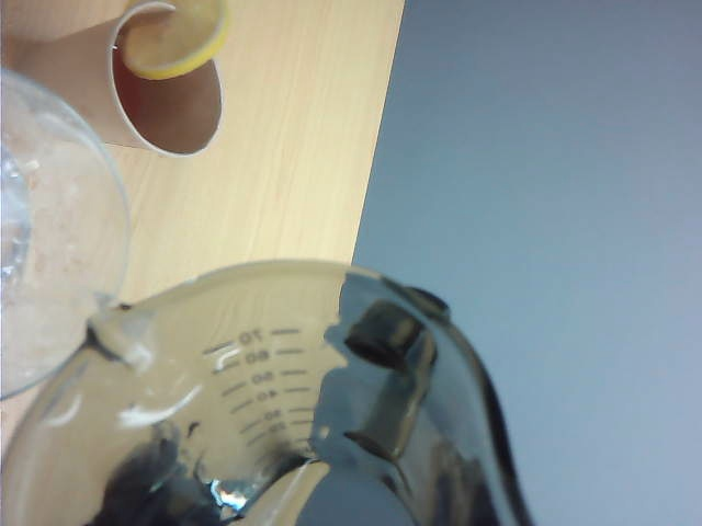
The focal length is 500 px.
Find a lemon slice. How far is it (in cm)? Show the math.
Position in the image: (167, 44)
Edge pixels: (122, 39), (224, 39)
Apparent size = 224 − 122 = 102 px
Actual size ≈ 5.7 cm
Distance from the camera = focal length × actual size ÷ apparent size = 500 × 5.7 ÷ 102 = 27.9 cm
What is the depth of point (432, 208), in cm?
64.8
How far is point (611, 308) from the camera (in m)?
0.540
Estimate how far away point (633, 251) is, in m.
0.542
